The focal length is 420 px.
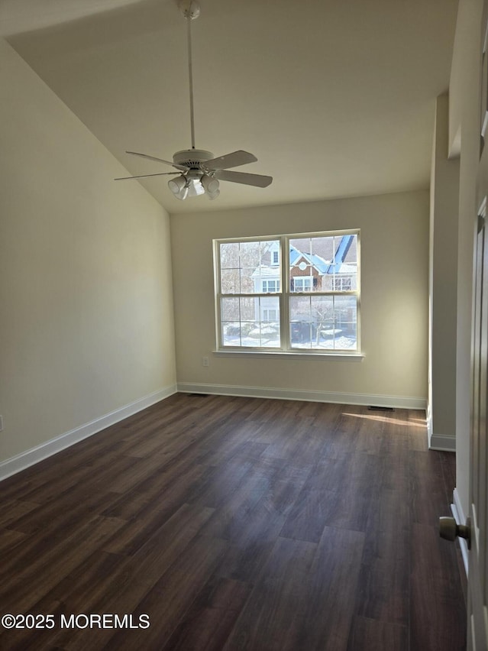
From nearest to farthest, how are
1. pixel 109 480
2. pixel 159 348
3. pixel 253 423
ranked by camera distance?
pixel 109 480
pixel 253 423
pixel 159 348

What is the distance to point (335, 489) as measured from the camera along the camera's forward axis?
2.98 m

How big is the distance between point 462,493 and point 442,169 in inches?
94.8

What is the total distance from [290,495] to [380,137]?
322cm

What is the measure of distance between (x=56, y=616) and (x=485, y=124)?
2355 millimetres

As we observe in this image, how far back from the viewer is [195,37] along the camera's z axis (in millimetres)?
3061

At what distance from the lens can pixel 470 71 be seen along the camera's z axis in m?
2.01

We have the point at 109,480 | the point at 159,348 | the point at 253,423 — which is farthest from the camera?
the point at 159,348

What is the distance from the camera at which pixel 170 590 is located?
202cm

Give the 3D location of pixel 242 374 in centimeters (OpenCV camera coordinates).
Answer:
(-2, 64, 559)

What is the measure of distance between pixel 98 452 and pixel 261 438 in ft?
4.87

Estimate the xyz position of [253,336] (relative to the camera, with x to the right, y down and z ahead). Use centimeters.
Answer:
(13, 15, 557)

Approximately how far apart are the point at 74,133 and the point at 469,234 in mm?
3532

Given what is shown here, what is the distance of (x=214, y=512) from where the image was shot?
2.71 meters

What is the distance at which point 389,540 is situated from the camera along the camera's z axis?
2.36 meters

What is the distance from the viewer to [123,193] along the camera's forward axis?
468 centimetres

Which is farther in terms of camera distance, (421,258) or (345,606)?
(421,258)

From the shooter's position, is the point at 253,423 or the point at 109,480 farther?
the point at 253,423

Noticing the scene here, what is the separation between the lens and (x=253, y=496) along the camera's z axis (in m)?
2.91

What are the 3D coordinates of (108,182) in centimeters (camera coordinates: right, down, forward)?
(-141, -150, 443)

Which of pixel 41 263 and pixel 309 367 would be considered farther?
pixel 309 367

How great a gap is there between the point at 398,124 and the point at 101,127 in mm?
2753

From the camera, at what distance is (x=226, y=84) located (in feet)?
11.3
